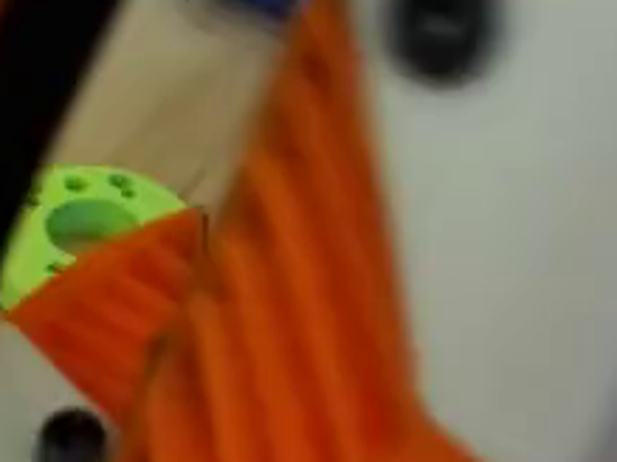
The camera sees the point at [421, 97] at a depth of 8.9 centimeters.
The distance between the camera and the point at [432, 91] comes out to 8.9 centimeters.
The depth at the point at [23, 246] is 38.6 centimeters.
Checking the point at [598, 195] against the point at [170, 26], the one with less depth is the point at [598, 195].
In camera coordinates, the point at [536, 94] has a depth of 8.3 centimeters.
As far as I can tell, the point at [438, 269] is 9.0 centimeters from the camera.
